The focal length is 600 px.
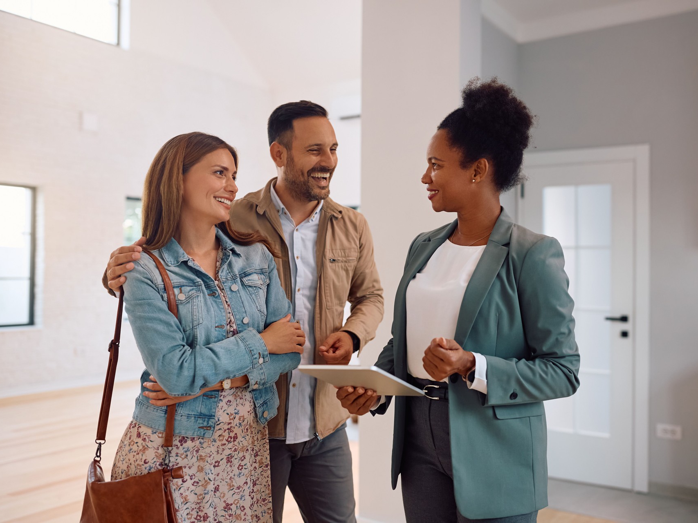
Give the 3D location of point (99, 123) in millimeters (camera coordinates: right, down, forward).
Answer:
(-3182, -1759, 7743)

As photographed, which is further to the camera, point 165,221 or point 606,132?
point 606,132

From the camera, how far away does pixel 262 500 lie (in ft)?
4.95

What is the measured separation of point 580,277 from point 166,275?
11.6ft

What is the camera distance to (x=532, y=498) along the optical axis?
129cm

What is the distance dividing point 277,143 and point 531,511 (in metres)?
1.23

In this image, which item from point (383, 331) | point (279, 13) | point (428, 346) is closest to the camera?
point (428, 346)

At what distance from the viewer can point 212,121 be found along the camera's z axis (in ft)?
29.9

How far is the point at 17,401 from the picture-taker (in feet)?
22.0

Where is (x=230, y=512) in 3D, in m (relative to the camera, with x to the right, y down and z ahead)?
(-0.28, 0.60, 1.44)

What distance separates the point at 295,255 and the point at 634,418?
10.6 feet

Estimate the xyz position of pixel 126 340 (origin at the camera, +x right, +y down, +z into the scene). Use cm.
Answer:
(-294, 105, 803)

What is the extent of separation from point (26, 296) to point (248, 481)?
6861 mm

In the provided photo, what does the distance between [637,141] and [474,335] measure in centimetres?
340

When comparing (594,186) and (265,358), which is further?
(594,186)

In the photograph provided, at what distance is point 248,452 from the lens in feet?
4.83

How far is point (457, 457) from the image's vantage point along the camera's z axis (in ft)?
4.16

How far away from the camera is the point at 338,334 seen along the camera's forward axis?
1722mm

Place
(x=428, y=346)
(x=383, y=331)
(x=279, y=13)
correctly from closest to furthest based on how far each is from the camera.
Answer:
(x=428, y=346), (x=383, y=331), (x=279, y=13)

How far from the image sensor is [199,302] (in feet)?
4.64

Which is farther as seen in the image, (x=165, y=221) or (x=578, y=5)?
(x=578, y=5)

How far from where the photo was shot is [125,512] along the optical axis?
131 cm

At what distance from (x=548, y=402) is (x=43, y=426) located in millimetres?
4554
